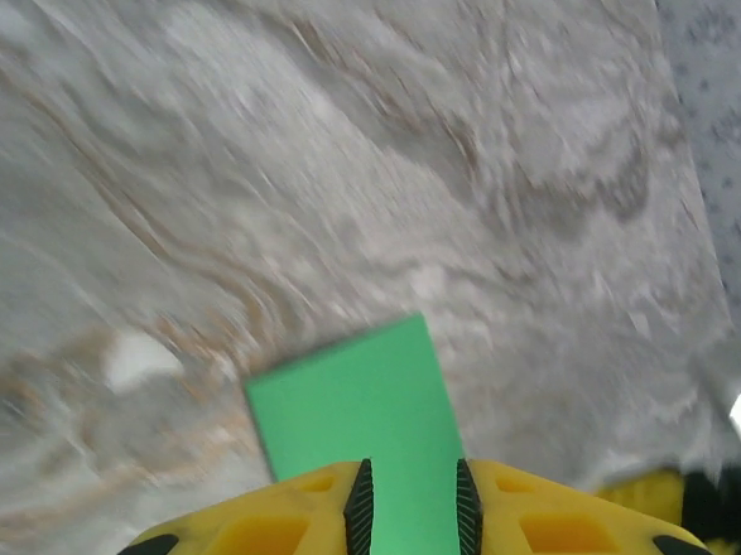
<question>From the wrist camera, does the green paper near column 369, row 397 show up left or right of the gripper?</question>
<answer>left</answer>
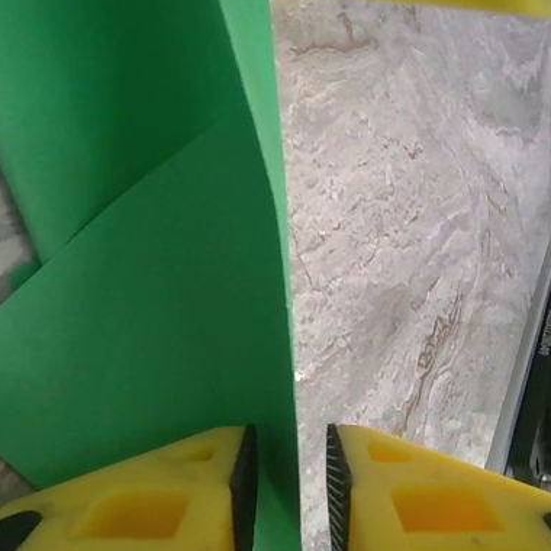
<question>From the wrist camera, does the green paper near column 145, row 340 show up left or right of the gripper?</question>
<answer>left</answer>
